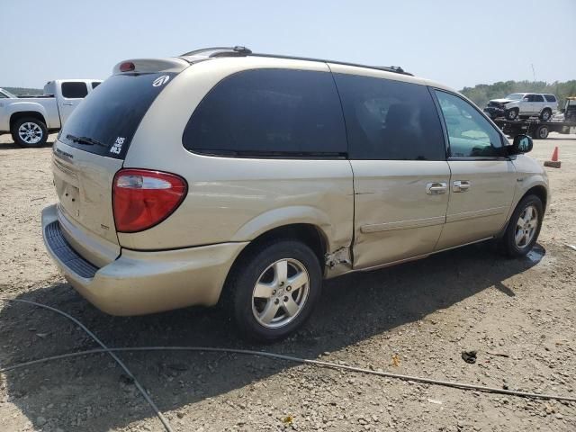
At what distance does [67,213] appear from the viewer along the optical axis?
2955 millimetres

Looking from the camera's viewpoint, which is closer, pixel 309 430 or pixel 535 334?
pixel 309 430

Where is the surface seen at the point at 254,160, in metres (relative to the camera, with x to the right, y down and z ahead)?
(-0.19, -0.32, 2.59)

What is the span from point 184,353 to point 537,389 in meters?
2.16

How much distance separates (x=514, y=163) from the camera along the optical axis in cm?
430

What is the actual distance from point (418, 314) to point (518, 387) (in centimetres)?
94

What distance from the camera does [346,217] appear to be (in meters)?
3.01

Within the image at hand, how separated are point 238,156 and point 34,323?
6.26ft

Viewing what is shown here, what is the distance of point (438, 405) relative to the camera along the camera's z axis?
8.18 feet

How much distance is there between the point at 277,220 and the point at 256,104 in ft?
2.32

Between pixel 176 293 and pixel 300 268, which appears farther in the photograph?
pixel 300 268

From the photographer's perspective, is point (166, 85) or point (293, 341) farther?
point (293, 341)

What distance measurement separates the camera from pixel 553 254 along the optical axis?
16.4 ft

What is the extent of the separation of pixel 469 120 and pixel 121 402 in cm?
358

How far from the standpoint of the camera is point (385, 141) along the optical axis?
10.8ft

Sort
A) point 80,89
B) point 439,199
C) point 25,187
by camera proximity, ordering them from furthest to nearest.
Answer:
point 80,89, point 25,187, point 439,199

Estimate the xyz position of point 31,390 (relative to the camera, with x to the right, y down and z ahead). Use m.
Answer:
(-1.38, 0.94, 2.41)

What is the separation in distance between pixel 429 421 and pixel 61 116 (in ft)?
45.9

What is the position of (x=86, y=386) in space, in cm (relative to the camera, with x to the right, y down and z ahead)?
(-111, 94, 247)

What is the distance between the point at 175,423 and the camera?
88.5 inches

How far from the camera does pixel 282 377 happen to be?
266 cm

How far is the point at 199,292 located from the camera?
256 cm

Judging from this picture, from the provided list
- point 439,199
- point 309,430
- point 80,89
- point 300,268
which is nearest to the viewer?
point 309,430
